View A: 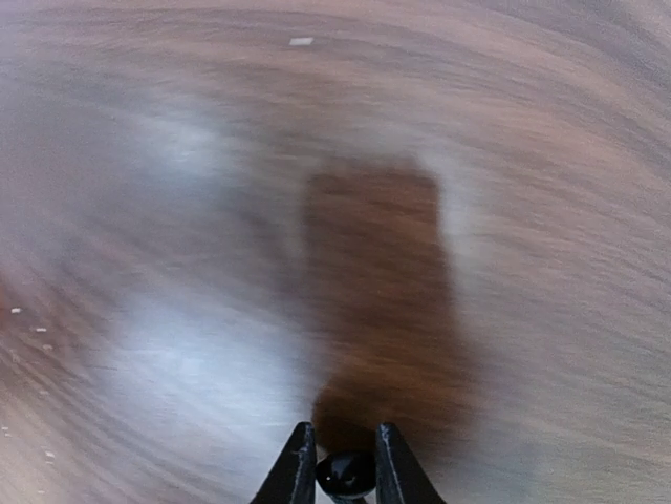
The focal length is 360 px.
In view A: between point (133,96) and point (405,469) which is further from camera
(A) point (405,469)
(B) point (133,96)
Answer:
B
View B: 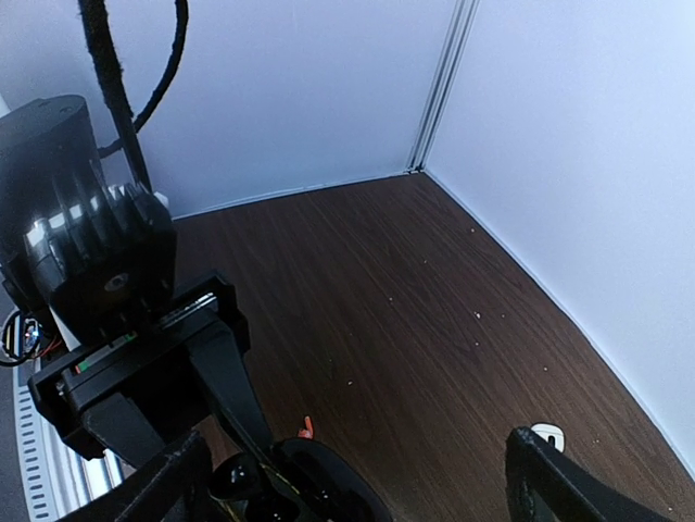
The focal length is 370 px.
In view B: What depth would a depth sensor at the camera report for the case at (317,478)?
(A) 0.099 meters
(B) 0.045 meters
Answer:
A
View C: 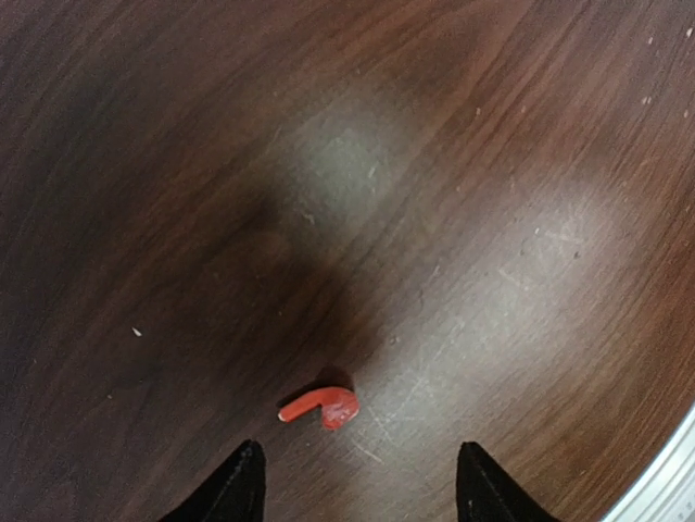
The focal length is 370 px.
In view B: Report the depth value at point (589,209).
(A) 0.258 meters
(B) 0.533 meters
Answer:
B
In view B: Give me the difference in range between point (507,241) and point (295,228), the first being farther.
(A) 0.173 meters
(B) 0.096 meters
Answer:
B
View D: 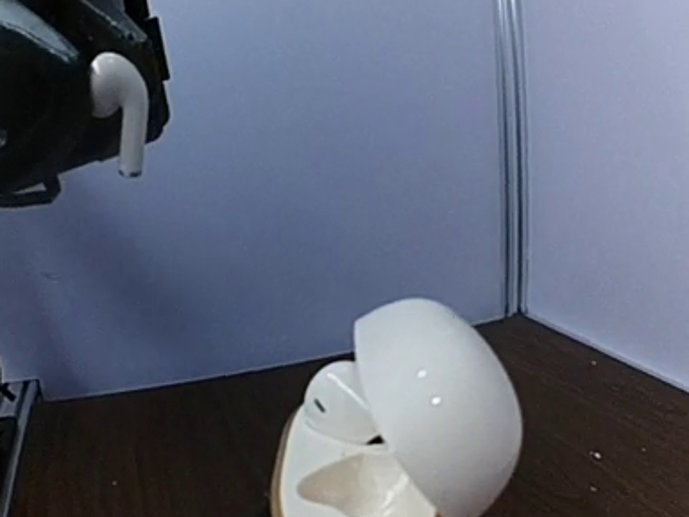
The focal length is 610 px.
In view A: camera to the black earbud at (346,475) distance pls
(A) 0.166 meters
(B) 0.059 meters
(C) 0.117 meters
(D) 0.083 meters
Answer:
D
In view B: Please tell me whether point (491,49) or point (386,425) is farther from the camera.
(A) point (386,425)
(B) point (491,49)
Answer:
B
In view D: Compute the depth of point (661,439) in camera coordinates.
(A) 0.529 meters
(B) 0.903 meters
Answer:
A
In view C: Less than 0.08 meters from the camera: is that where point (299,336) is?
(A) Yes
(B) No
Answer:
B
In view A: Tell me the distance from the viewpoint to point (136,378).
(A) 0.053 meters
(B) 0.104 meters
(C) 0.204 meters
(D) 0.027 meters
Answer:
B
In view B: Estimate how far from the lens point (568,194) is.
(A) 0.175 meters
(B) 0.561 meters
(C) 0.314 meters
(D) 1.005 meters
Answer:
B
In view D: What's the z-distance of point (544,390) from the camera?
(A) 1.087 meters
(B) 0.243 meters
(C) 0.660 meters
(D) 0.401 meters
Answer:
C
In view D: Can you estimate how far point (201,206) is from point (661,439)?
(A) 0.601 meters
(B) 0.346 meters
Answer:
A
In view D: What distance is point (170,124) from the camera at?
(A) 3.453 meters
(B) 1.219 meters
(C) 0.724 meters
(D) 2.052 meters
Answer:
C
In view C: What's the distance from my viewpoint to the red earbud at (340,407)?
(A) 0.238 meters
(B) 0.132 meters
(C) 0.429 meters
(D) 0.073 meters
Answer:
B
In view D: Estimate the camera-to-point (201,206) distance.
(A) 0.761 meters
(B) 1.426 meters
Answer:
A
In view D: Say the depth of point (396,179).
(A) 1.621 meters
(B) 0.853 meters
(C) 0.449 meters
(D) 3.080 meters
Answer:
B
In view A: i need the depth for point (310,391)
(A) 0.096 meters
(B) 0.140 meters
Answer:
A
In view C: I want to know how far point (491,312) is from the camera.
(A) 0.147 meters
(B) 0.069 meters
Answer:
A
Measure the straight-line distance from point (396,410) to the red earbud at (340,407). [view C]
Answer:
0.029 meters
